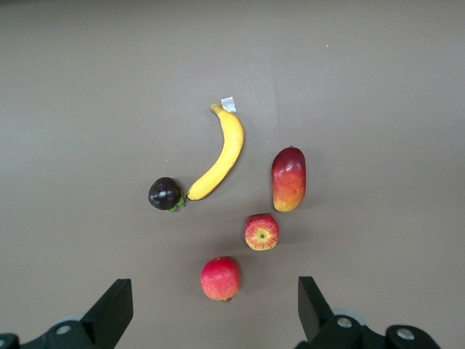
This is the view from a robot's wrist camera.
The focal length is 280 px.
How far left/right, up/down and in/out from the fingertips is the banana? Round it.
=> 2 in left, 1 in up and 14 in forward in the gripper frame.
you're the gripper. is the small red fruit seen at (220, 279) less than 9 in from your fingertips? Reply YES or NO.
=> NO
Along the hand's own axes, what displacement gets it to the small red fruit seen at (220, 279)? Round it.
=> In the end effector's own frame, reaching the small red fruit seen at (220, 279) takes a move of 1 in left, 6 in down and 14 in forward.
